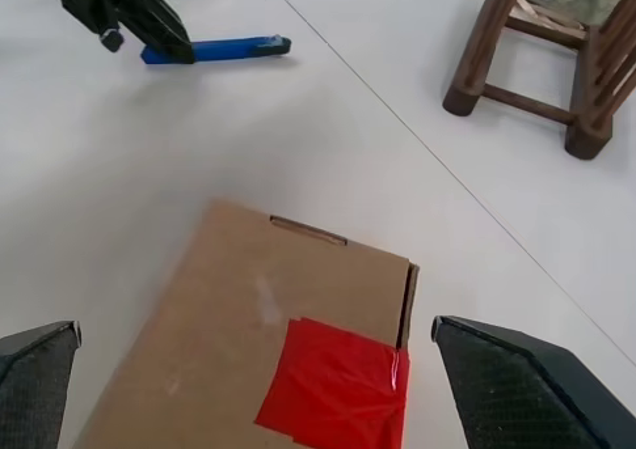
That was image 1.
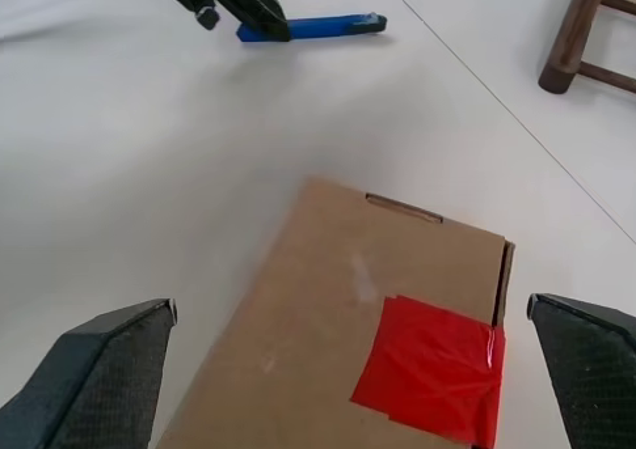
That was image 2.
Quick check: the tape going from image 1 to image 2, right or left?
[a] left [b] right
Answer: b
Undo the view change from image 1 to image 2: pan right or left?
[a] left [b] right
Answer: b
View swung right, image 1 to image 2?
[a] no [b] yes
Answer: a
